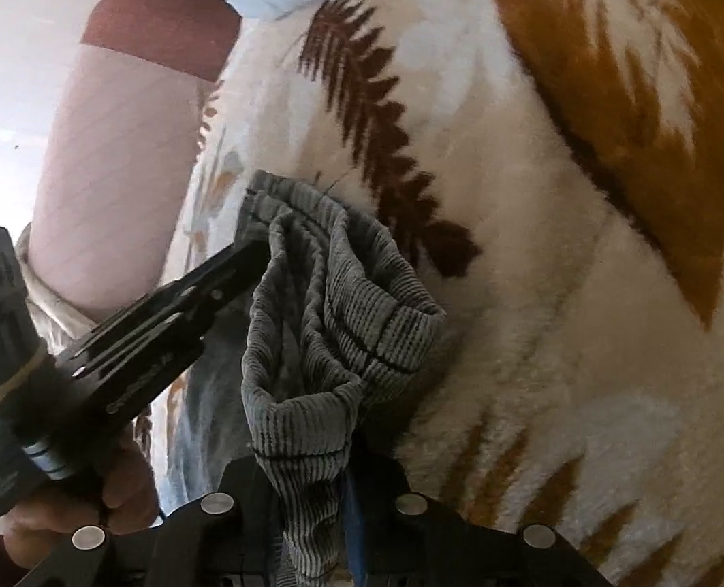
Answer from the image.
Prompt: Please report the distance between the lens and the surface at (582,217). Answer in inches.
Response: about 4.0 in

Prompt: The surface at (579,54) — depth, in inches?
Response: about 4.0 in

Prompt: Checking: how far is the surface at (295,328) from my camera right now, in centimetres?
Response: about 12.4 cm

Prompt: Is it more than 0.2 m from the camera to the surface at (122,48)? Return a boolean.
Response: true

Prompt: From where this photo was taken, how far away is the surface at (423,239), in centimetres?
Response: about 14.9 cm

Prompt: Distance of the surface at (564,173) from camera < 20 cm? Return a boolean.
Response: true

